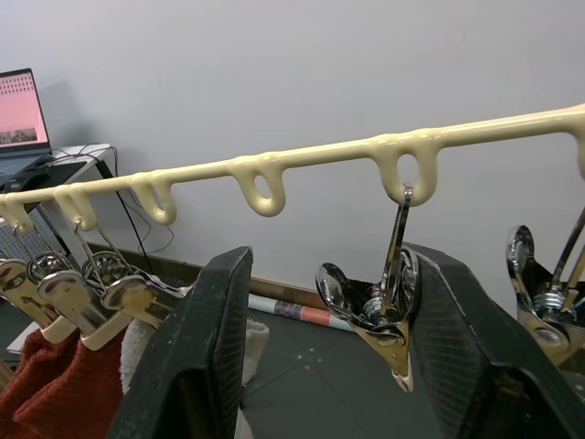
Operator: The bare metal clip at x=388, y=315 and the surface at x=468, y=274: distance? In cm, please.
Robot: 3.3 cm.
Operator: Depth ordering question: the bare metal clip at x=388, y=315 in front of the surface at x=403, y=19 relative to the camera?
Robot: Yep.
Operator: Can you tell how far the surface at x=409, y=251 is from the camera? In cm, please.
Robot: 9.3 cm.
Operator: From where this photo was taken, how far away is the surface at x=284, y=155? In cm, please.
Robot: 10.5 cm.
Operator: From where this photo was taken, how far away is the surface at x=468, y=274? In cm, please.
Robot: 7.7 cm.
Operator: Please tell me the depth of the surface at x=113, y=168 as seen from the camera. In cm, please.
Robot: 106.1 cm.
